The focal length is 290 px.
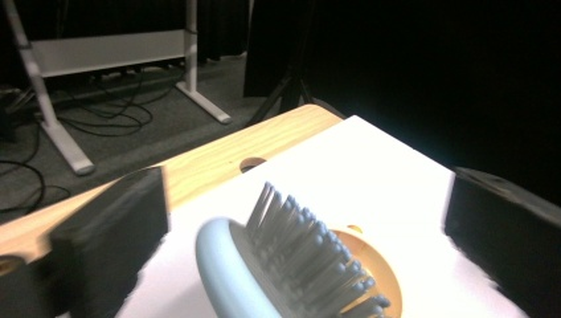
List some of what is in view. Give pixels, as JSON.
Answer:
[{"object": "brush", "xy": [291, 252]}]

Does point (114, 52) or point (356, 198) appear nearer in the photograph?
point (356, 198)

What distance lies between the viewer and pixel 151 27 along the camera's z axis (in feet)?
5.097

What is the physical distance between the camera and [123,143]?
4.431 ft

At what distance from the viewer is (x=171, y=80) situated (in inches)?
73.47

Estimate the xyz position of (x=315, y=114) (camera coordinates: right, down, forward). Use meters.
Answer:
(0.069, -0.088, 0.571)

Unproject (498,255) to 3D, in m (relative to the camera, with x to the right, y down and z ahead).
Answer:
(0.055, 0.024, 0.072)

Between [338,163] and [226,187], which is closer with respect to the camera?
[226,187]

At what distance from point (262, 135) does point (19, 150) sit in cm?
129.1

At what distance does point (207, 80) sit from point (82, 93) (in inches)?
28.63

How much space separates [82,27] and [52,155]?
603 millimetres

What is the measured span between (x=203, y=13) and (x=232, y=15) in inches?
9.68

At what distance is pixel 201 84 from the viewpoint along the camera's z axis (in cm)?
190.5

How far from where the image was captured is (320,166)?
41.9 cm

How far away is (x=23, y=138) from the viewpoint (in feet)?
4.118

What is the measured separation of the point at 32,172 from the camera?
113.2 cm

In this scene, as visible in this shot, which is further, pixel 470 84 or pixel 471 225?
pixel 470 84

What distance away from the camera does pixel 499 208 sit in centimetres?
7.1
